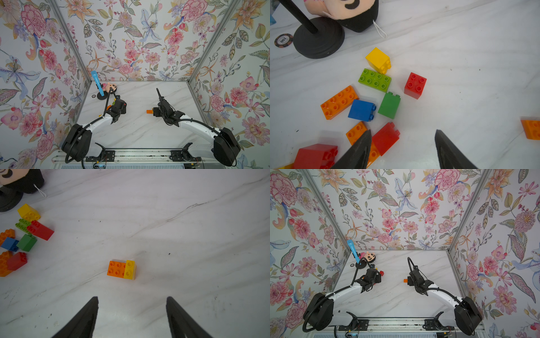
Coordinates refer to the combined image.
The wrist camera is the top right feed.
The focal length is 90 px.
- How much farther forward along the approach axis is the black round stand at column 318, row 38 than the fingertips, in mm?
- 176 mm
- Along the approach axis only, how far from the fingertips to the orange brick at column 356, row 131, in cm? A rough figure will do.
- 5 cm
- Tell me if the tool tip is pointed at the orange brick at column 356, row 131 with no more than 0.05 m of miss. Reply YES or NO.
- NO
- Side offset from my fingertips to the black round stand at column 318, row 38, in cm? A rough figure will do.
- left by 20 cm
